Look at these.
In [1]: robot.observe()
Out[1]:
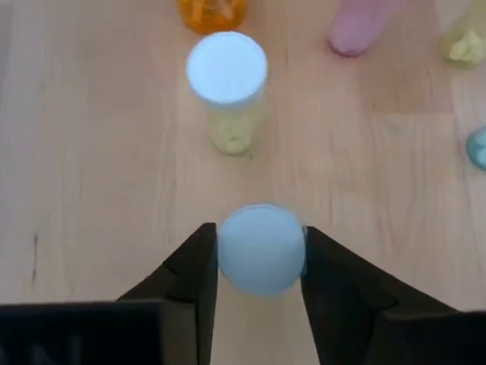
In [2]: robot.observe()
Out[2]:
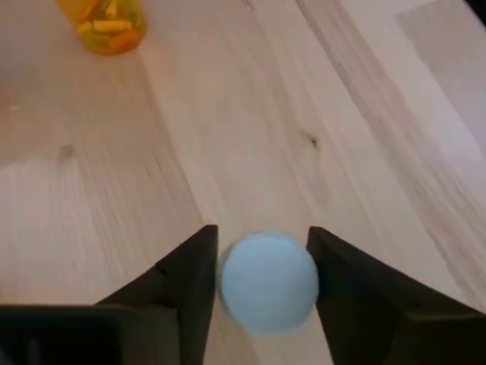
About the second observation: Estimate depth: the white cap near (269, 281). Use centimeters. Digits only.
9
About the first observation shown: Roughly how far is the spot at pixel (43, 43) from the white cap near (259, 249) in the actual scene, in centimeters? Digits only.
18
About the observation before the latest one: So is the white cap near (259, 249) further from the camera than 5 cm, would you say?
yes
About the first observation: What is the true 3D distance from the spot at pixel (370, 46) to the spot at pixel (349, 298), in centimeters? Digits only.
15
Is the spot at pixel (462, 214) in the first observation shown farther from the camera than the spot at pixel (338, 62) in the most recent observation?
no
